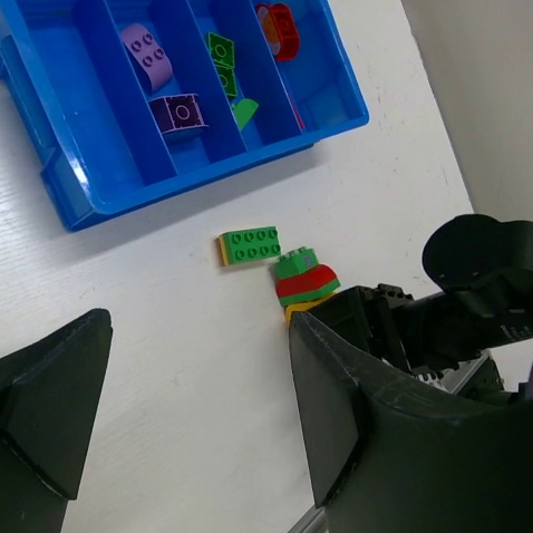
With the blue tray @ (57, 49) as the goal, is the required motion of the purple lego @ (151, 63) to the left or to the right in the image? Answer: left
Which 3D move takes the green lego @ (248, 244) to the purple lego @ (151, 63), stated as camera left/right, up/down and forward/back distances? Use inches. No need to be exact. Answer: left 4 inches, then up 7 inches, then back 1 inch
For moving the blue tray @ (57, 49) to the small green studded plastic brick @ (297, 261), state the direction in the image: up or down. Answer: down
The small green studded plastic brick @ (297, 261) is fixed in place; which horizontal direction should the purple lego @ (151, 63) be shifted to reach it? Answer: right
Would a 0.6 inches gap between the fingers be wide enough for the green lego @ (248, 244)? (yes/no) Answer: no
